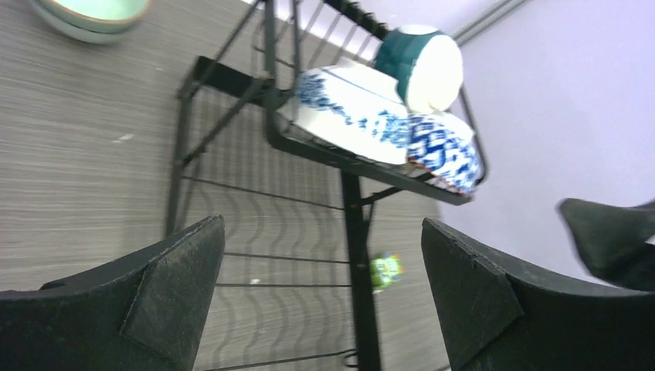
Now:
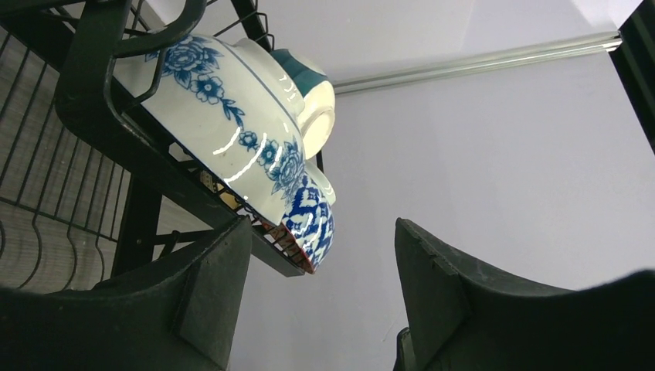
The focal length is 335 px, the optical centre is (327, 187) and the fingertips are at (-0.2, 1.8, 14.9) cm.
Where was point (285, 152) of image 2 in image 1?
[377, 118]
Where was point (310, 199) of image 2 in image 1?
[438, 139]
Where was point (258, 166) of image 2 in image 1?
[362, 133]
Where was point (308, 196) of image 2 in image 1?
[436, 137]
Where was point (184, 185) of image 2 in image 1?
[334, 157]
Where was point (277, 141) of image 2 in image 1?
[368, 114]
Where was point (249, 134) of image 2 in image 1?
[349, 117]
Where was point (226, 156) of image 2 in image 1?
[342, 134]
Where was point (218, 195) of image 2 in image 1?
[355, 157]
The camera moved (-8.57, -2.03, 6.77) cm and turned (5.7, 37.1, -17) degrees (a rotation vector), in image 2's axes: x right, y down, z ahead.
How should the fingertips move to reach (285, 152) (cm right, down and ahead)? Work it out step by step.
Match in image 1: (377, 118)
Lens distortion: small
With the camera's turn undone = (377, 118) rotated by (-5.7, -37.1, 17) degrees = (165, 132)
Disparity in x = 165 - 285 = -120 px
Pixels from centre = 165 - 327 = -162 px
Depth = (focal length × move right - pixels from centre × move ahead) / disparity = (335 × (-8.57) - (-162) × 6.77) / (-120) = (-2870.95 - (-1096.74)) / (-120) = -1774.21 / (-120) = 14.8 cm
Right of the camera = (x - centre x) × depth / focal length = (285 - 327) × 14.8 / 335 = -1.9 cm
Down from the camera = (y - centre y) × depth / focal length = (152 - 187) × 14.8 / 335 = -1.5 cm
From the fingertips = (right, down, depth) - fingertips = (-1.9, -1.5, 14.8) - (-0.2, 1.8, 14.9) = (-1.7, -3.3, -0.1) cm
Between the fingers? no
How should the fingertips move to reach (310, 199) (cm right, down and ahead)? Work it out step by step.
Match in image 1: (438, 139)
Lens distortion: small
With the camera's turn undone = (438, 139) rotated by (-5.7, -37.1, 17) degrees = (221, 175)
Disparity in x = 221 - 310 = -89 px
Pixels from centre = 221 - 327 = -106 px
Depth = (focal length × move right - pixels from centre × move ahead) / disparity = (335 × (-8.57) - (-106) × 6.77) / (-89) = (-2870.95 - (-717.62)) / (-89) = -2153.33 / (-89) = 24.2 cm
Right of the camera = (x - centre x) × depth / focal length = (310 - 327) × 24.2 / 335 = -1.2 cm
Down from the camera = (y - centre y) × depth / focal length = (199 - 187) × 24.2 / 335 = 0.9 cm
From the fingertips = (right, down, depth) - fingertips = (-1.2, 0.9, 24.2) - (-0.2, 1.8, 14.9) = (-1.0, -0.9, 9.3) cm
Between the fingers? no
